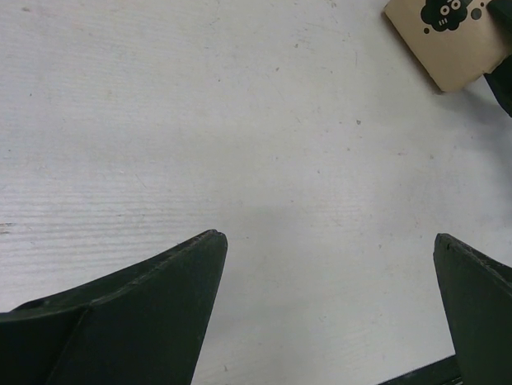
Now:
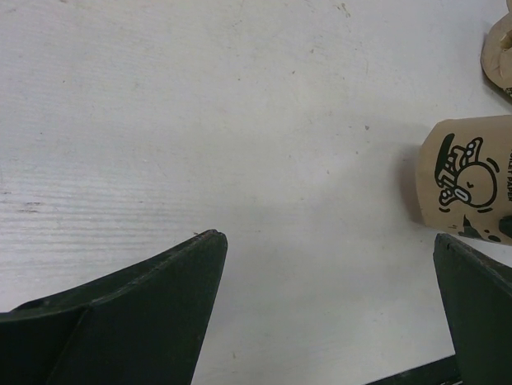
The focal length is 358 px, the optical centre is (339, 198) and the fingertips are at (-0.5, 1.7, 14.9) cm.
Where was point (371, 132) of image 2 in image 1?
[363, 127]
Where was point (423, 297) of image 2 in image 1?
[424, 297]
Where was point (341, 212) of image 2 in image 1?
[335, 213]
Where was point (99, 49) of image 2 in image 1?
[67, 59]
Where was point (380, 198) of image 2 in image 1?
[375, 196]
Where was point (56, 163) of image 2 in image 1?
[27, 180]
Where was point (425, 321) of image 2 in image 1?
[426, 322]
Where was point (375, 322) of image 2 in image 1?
[375, 324]
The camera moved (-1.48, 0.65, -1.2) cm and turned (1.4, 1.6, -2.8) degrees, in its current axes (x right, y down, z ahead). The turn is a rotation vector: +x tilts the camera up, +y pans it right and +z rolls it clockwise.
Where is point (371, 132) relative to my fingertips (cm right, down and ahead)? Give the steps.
In image 1: (363, 127)
Lens distortion: small
With the camera's turn undone = (363, 127) rotated by (-1.4, -1.6, 2.8) degrees = (356, 137)
Shift in x = 356 - 371 = -15 px
Pixels from centre = 356 - 339 = 17 px
Depth = (focal length * move right - pixels from centre * move ahead) / shift = (358 * (-1.48) - 17 * (-1.2)) / (-15) = (-529.84 - (-20.4)) / (-15) = -509.44 / (-15) = 34.0 cm
Right of the camera = (x - centre x) * depth / focal length = (371 - 339) * 34.0 / 358 = 3.0 cm
Down from the camera = (y - centre y) * depth / focal length = (132 - 198) * 34.0 / 358 = -6.3 cm
Offset = (right, down, depth) - fingertips = (3.0, -6.3, 34.0) - (-0.5, 1.7, 14.9) = (3.5, -8.0, 19.1) cm
If I closed now, would that point be between the fingertips? no
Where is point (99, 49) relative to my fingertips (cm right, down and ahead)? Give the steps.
In image 1: (67, 59)
Lens distortion: small
With the camera's turn undone = (67, 59) rotated by (-1.4, -1.6, 2.8) degrees = (61, 53)
Shift in x = 61 - 99 = -38 px
Pixels from centre = 61 - 339 = -278 px
Depth = (focal length * move right - pixels from centre * move ahead) / shift = (358 * (-1.48) - (-278) * (-1.2)) / (-38) = (-529.84 - 333.6) / (-38) = -863.44 / (-38) = 22.7 cm
Right of the camera ~ -15.5 cm
Down from the camera ~ -9.5 cm
Offset = (right, down, depth) - fingertips = (-15.5, -9.5, 22.7) - (-0.5, 1.7, 14.9) = (-15.0, -11.2, 7.8) cm
If I closed now, would that point be between the fingertips? no
